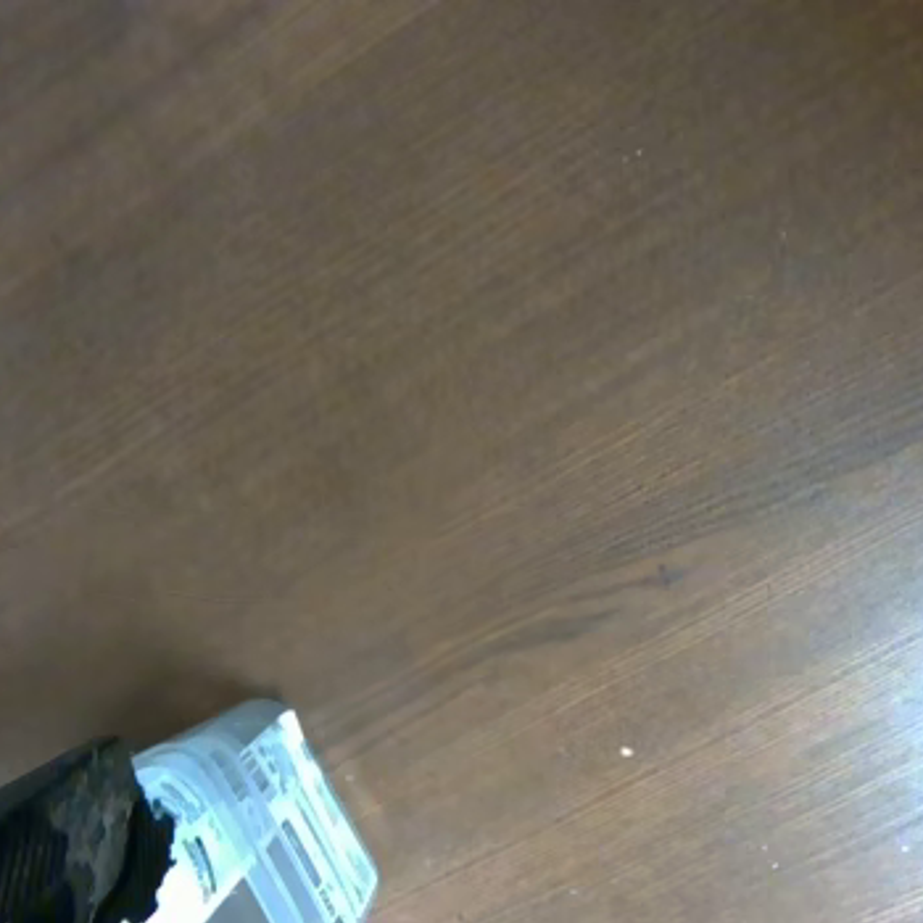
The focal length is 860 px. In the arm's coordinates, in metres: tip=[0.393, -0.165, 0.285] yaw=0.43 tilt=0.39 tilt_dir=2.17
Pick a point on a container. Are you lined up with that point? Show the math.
Container: pixel (272, 879)
Spot straight below the gripper: (596, 517)
Error right in the image ≈ -0.117 m
Error up in the image ≈ -0.129 m
Image right, in the arm's axes = (cos(yaw), sin(yaw)) = (cos(0.43), sin(0.43)) = (0.909, 0.417)
Image up, in the arm's axes = (-sin(yaw), cos(yaw)) = (-0.417, 0.909)
Move = error right × image right + error up × image up = -0.117 × (0.909, 0.417) + (-0.129) × (-0.417, 0.909) = (-0.053, -0.166) m
New position = tip + move = (0.393, -0.165) + (-0.053, -0.166) = (0.340, -0.331) m
Distance to move = √((-0.053)² + (-0.166)²) = 0.174 m
Lined up (within 0.02 m)? 0.174 ≥ 0.02, so no
